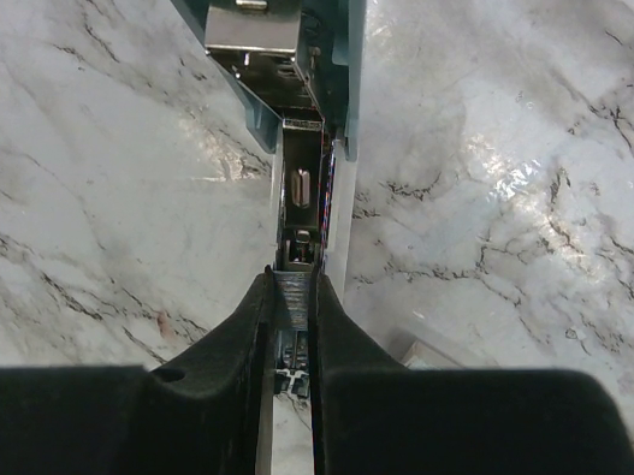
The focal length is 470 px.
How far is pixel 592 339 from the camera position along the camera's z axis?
7.08 inches

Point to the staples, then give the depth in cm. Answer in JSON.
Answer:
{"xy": [294, 309], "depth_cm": 15.2}

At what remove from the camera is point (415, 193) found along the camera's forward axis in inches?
6.75

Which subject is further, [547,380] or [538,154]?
[538,154]

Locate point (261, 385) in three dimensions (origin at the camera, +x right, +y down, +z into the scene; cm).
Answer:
(-1.0, 2.8, 9.0)

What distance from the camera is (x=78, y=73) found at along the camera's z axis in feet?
0.564

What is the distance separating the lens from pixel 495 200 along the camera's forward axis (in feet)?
0.555

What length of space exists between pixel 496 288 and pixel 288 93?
0.410 feet

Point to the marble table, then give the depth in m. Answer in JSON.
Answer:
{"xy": [552, 173], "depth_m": 0.164}

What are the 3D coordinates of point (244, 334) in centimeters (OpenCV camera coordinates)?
(-1.4, 2.0, 9.5)

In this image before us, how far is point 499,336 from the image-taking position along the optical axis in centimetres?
18.3

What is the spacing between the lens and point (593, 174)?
16.3 centimetres

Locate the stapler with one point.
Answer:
[342, 17]

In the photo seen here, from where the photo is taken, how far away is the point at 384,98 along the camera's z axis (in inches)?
6.43

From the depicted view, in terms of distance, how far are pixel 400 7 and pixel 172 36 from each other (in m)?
0.080

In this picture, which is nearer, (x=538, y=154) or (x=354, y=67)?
(x=354, y=67)

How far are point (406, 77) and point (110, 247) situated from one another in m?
0.132

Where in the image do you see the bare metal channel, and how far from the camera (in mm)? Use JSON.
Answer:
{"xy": [302, 184], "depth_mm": 132}

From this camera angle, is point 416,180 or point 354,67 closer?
point 354,67

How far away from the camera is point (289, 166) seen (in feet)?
0.426
